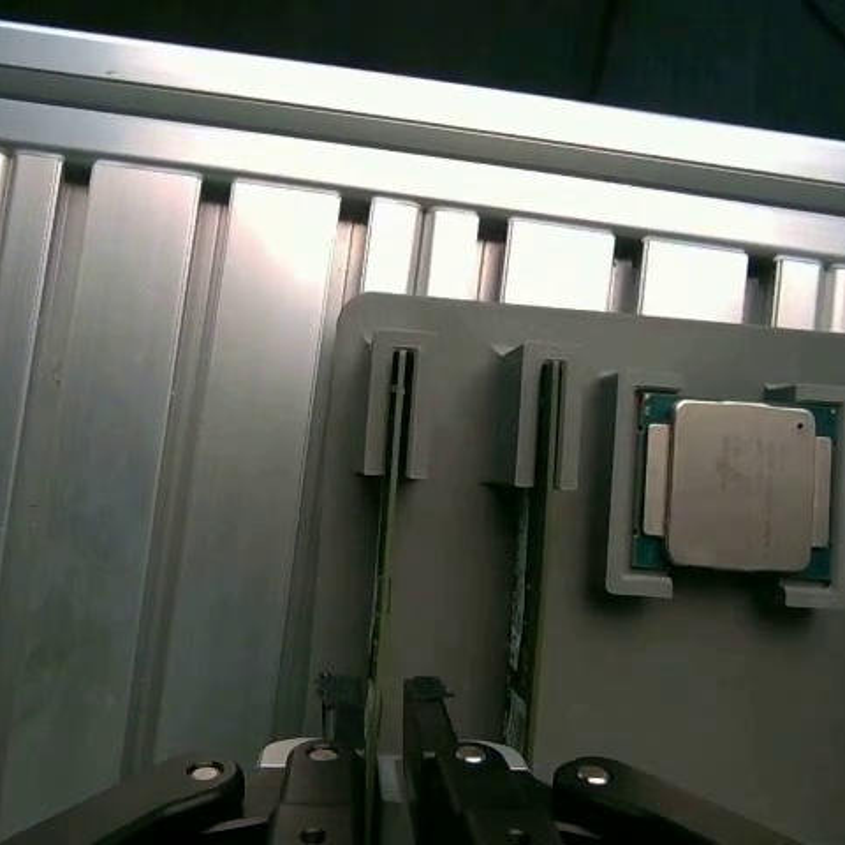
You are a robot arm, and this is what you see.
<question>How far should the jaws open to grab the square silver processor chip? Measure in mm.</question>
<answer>37</answer>
